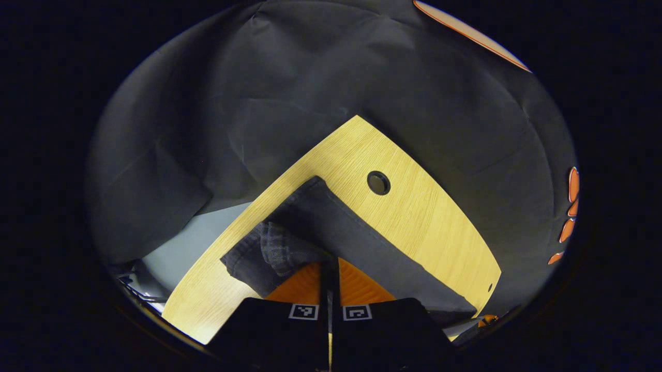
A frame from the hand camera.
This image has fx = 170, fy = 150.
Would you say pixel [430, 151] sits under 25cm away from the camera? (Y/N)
N
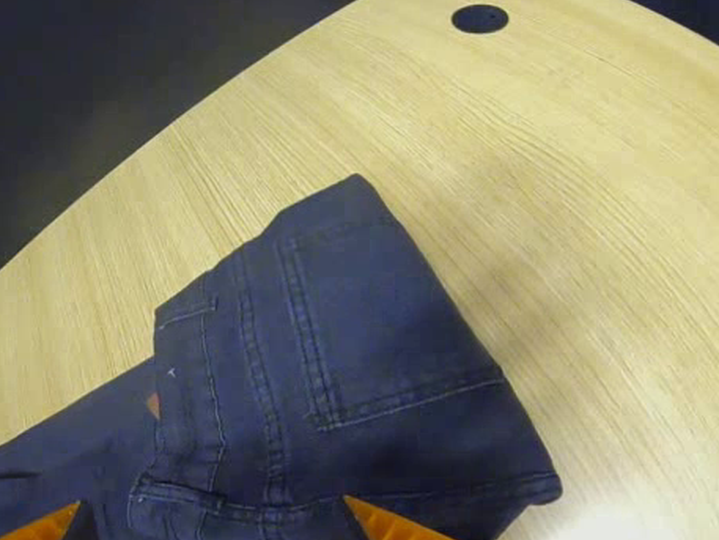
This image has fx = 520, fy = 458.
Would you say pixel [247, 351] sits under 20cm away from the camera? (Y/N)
N
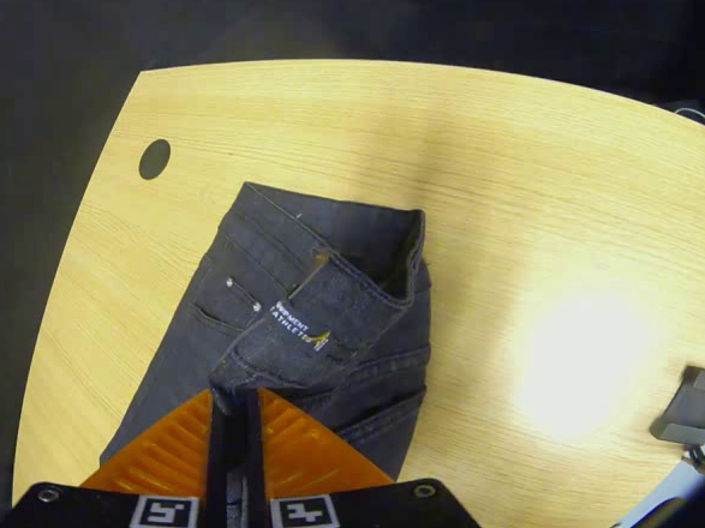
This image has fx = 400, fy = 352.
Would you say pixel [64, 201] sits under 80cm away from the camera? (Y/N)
Y
